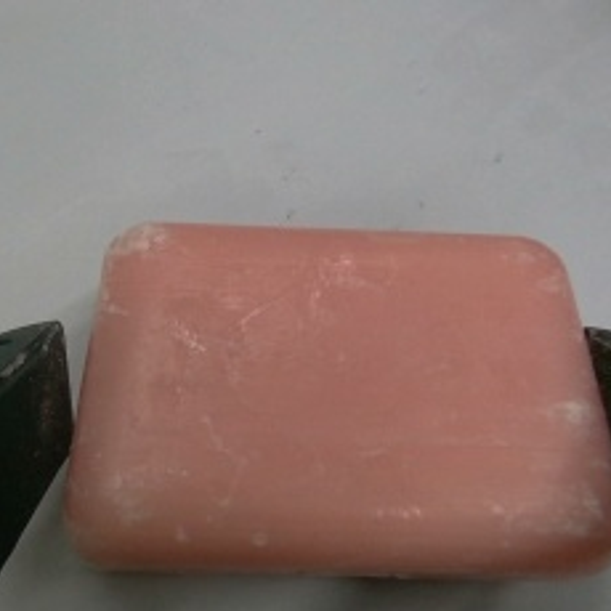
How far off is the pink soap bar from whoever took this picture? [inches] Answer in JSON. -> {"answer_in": 2.8}
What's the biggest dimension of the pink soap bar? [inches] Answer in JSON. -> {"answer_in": 2.6}
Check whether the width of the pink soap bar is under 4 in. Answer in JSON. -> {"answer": true}
